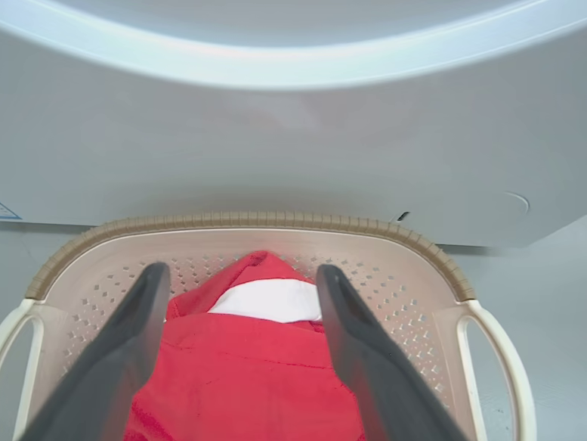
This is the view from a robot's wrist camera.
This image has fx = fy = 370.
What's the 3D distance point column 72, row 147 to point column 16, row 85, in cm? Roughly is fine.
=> 5
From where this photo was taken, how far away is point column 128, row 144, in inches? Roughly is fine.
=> 8
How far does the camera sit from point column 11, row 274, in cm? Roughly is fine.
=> 33
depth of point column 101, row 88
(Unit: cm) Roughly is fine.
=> 18
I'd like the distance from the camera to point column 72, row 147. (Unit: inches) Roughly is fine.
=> 9
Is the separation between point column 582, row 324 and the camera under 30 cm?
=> No.
